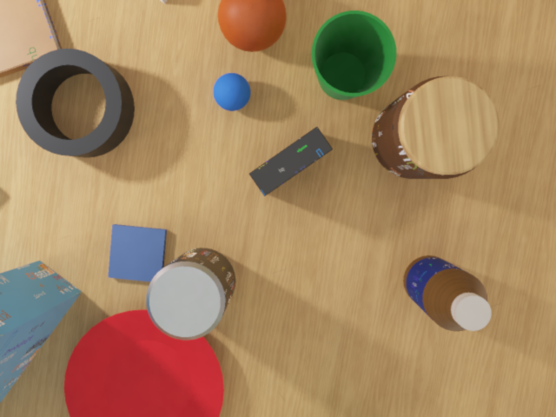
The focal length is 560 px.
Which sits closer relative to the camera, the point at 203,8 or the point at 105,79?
the point at 105,79

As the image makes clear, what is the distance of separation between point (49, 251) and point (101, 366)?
0.464 ft

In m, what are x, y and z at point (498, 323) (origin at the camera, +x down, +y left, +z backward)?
(0.128, -0.245, -0.619)

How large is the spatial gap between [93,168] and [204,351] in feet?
0.776

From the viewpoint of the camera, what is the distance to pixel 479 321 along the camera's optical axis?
469 millimetres

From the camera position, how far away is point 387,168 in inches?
23.15

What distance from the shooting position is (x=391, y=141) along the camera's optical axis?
1.627 ft

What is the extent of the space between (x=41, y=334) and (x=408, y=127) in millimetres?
426

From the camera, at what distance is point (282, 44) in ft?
1.993

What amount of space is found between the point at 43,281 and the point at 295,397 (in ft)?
0.994

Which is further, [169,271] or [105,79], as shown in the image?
[105,79]

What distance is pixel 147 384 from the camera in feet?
2.056

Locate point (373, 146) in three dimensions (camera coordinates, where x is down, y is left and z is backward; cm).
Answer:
(-6.6, -10.3, -59.5)

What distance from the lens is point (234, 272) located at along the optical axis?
61.4 cm

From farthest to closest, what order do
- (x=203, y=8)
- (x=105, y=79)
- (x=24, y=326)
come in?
(x=203, y=8)
(x=105, y=79)
(x=24, y=326)

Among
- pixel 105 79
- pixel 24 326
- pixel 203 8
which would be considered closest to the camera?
pixel 24 326

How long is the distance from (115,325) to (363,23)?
408 millimetres

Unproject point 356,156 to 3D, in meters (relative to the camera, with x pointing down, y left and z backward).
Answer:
(-0.057, -0.087, -0.612)

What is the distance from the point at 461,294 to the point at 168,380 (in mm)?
339

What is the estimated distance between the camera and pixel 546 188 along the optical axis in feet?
2.003

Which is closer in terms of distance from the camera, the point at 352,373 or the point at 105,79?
the point at 105,79

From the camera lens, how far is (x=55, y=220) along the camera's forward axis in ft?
2.043

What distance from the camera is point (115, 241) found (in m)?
0.614
